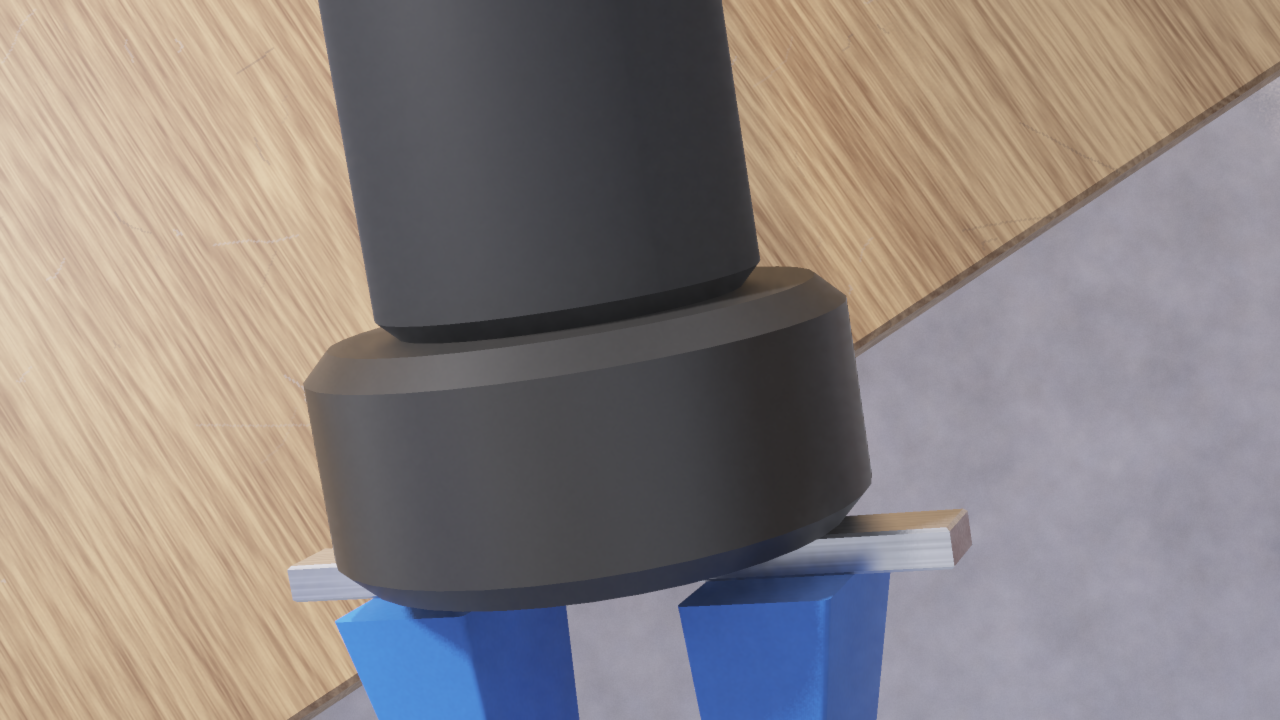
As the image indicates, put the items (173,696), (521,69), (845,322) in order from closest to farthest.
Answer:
(521,69)
(845,322)
(173,696)

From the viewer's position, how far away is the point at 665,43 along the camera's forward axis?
0.862ft

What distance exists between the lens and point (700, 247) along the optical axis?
0.876 ft

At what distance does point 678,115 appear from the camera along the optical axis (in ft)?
0.867

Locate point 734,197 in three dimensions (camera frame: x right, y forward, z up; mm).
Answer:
(13, 274, 23)

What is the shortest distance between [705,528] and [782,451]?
0.016 meters

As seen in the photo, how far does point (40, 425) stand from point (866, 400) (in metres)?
0.806

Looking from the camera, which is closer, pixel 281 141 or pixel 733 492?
pixel 733 492

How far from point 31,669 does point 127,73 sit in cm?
18.5

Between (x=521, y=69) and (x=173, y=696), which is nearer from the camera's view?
(x=521, y=69)

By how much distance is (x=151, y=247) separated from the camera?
597mm

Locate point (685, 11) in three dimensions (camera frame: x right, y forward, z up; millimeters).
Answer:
(6, 266, 48)

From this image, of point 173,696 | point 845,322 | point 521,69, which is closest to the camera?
point 521,69

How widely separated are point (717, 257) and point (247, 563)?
347mm

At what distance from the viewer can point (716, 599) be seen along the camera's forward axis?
272mm

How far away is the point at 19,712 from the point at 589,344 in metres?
0.385

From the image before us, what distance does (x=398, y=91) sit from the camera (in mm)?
262

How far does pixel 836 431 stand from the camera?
27.0 centimetres

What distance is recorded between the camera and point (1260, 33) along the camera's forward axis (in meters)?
0.604

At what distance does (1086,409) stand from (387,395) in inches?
43.85

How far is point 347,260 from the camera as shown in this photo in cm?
59.6

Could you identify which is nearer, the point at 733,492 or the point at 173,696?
the point at 733,492

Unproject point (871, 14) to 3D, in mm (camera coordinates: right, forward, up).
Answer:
(72, 606, 108)
